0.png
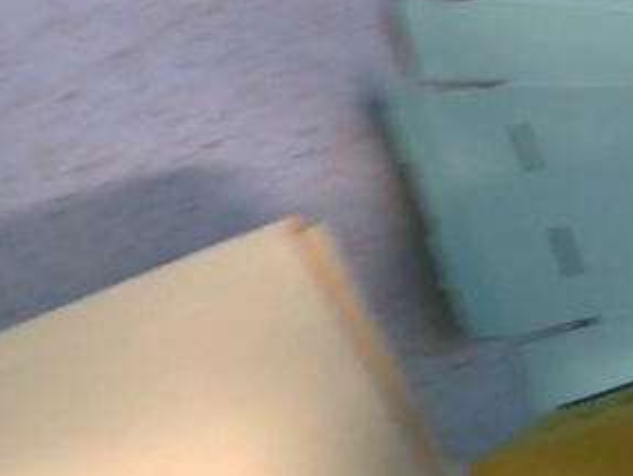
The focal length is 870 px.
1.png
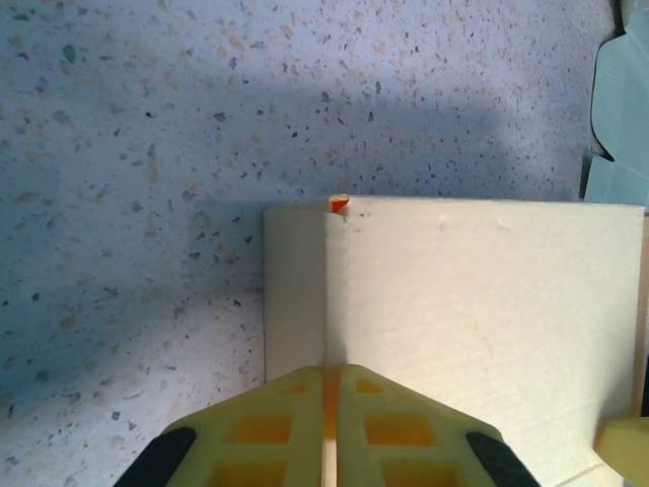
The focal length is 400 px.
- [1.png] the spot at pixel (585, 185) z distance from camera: 299 mm
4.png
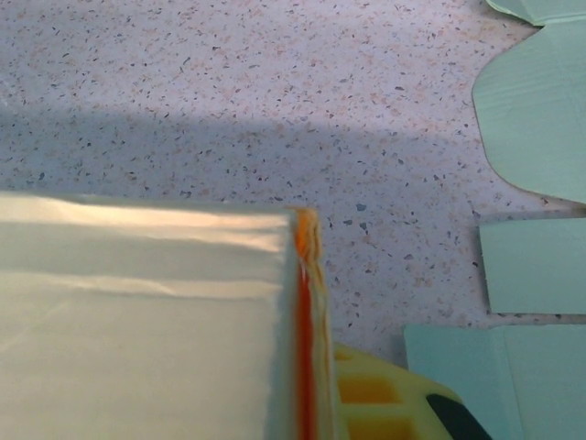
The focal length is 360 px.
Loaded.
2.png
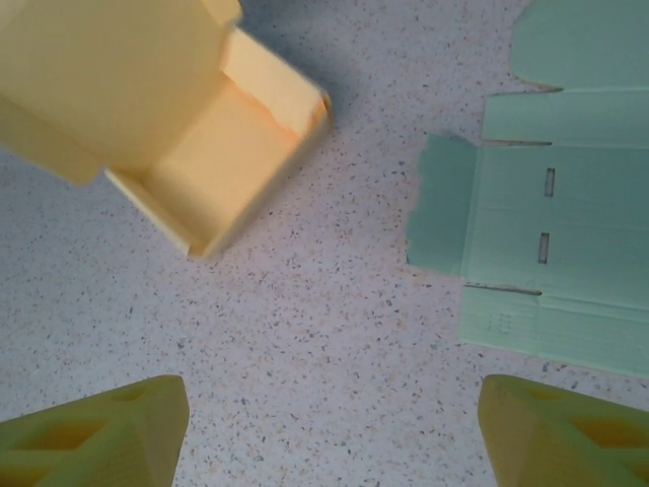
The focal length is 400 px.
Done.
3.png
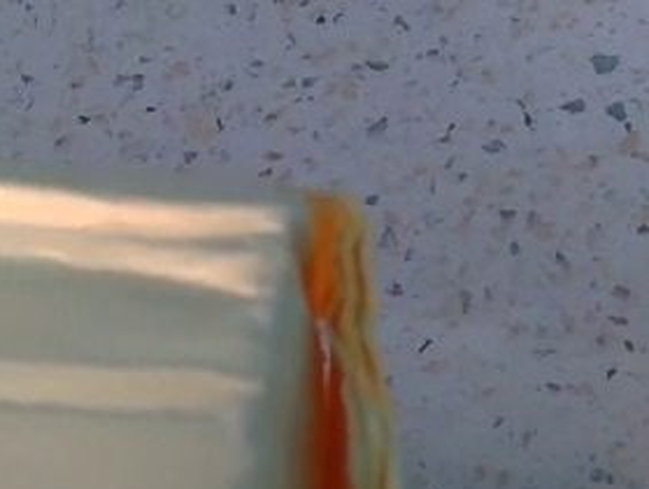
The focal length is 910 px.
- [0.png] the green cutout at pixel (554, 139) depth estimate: 367 mm
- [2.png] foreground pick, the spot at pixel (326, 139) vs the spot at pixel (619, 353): The spot at pixel (619, 353)
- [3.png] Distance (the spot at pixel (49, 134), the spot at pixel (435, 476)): 93 mm
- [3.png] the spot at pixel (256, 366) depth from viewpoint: 145 mm
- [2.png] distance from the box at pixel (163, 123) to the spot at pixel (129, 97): 39 mm
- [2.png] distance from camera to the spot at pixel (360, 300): 274 mm
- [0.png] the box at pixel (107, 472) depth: 184 mm
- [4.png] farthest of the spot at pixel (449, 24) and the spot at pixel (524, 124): The spot at pixel (449, 24)
